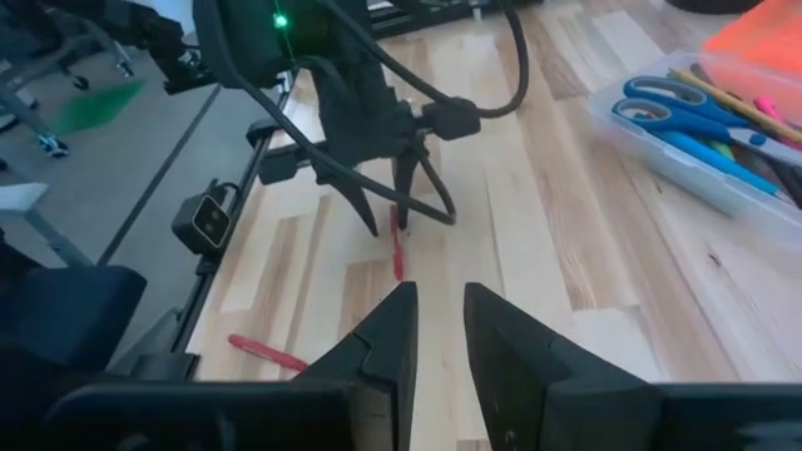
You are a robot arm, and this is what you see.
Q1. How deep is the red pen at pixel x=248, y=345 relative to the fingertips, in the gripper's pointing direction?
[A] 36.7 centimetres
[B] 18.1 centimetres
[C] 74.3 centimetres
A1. B

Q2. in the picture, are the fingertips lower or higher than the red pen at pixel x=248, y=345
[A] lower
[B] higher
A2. B

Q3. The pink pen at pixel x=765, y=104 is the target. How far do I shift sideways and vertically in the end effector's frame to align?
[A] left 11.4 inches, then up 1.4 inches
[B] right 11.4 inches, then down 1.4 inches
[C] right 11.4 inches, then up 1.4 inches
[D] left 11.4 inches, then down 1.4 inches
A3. C

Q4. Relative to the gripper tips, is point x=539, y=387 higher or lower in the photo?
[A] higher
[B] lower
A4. B

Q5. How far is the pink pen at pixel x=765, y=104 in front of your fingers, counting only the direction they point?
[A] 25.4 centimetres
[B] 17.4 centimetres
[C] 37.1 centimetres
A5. A

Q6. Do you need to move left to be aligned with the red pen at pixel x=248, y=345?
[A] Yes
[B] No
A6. A

